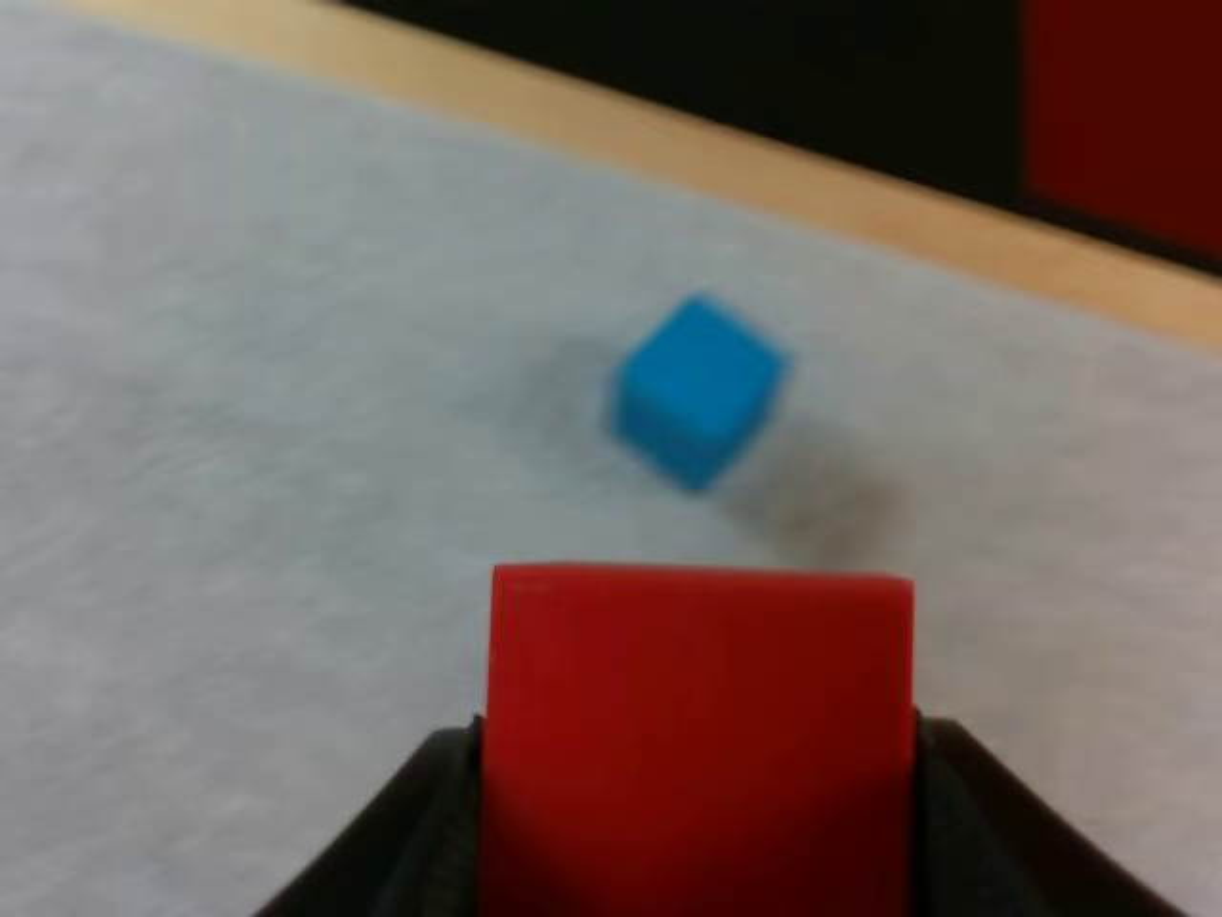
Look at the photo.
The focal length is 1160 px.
- the blue cube measured width (inches): 1.8
- depth reading for the blue cube (inches): 13.9
